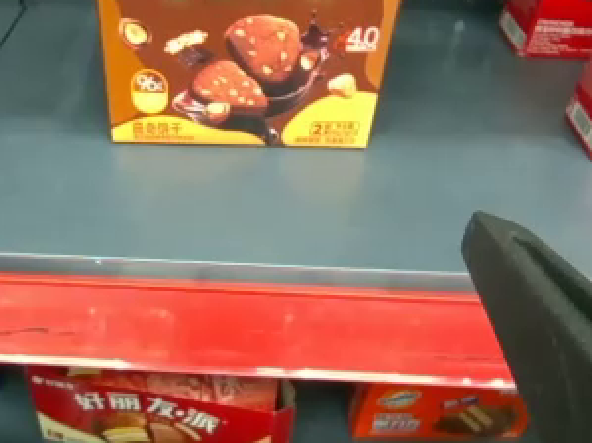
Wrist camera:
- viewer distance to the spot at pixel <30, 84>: 390 mm
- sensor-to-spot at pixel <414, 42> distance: 477 mm
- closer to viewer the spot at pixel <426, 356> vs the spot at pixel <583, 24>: the spot at pixel <426, 356>
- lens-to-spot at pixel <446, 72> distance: 442 mm
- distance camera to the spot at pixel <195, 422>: 607 mm
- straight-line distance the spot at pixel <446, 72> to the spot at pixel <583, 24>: 90 mm
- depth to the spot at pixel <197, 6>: 297 mm
